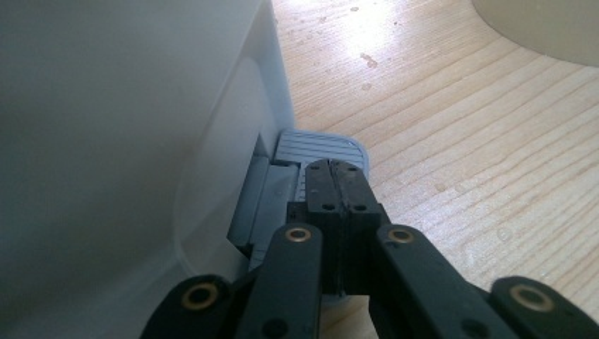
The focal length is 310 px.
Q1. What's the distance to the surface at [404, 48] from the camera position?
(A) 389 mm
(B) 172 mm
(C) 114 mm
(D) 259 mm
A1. B

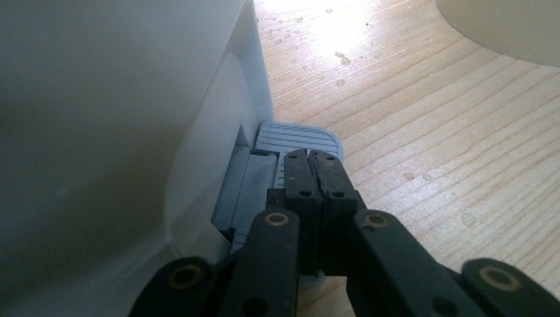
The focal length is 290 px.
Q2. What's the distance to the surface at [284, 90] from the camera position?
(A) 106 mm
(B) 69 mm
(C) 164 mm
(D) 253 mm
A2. C

